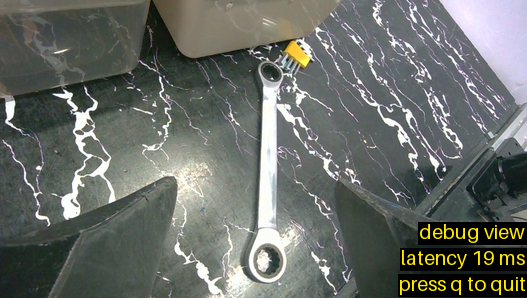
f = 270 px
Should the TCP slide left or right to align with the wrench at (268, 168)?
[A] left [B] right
[B] right

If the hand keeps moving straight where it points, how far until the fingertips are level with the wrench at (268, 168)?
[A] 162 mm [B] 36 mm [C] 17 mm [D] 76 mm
[D] 76 mm

